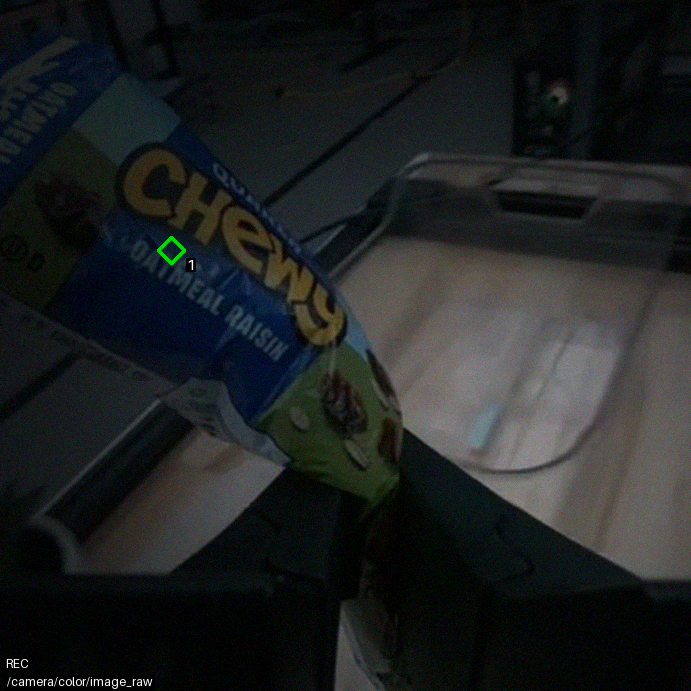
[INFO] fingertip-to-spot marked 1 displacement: 3cm left, then 4cm up, then 3cm back
